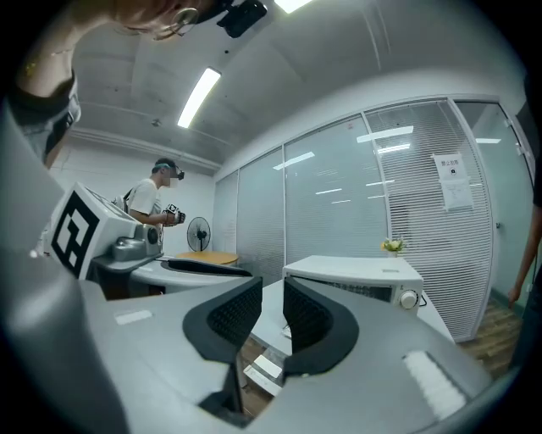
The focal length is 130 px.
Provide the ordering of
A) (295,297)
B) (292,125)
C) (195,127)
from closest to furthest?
1. (295,297)
2. (292,125)
3. (195,127)

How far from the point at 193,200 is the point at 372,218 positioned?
11.234ft

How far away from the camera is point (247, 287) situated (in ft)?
0.282

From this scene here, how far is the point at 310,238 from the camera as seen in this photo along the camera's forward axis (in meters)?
1.357

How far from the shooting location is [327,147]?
4.241 feet

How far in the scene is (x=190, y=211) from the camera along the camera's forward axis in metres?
2.786

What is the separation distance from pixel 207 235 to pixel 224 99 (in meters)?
2.946

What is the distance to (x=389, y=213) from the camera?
0.856m

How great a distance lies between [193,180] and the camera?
9.600 ft

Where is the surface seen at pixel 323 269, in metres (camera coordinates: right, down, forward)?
(0.169, 0.176, 0.386)

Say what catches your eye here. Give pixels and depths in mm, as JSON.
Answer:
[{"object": "oven", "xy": [356, 275], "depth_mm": 294}]

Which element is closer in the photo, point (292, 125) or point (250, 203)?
point (292, 125)

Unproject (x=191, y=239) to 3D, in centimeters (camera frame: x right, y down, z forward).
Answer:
(-183.8, 55.0, 262.4)

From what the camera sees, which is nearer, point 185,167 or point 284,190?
point 284,190

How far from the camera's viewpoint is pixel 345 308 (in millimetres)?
54

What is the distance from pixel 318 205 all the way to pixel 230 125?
105.86 inches

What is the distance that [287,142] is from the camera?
1.689m

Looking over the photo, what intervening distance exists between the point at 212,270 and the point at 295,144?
6.004ft
